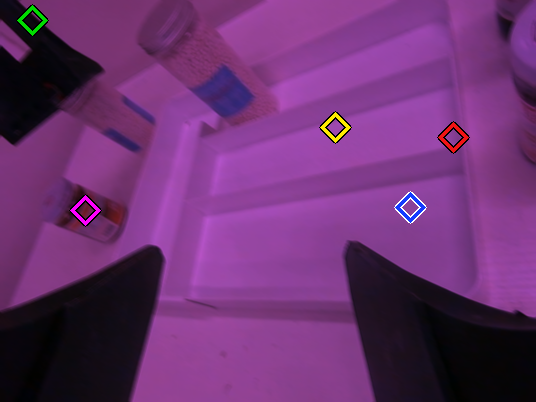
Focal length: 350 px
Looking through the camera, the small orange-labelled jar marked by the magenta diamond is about 45.1 centimetres away.
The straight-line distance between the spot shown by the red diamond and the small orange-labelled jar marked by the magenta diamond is 42.4 centimetres.
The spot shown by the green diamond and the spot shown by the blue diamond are 37.8 centimetres apart.
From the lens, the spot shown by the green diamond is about 32.8 centimetres away.
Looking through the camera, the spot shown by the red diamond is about 26.6 centimetres away.
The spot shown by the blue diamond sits 26.2 centimetres from the camera.
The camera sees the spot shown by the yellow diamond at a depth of 33.7 centimetres.
